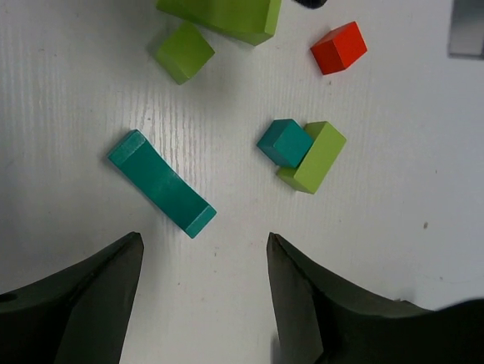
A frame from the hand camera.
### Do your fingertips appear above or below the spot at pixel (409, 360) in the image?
above

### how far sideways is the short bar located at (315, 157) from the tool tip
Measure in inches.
3.1 right

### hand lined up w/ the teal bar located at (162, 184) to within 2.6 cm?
no

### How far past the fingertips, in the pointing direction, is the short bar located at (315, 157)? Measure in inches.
3.9

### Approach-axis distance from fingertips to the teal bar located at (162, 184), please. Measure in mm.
66

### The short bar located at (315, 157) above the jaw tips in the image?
yes

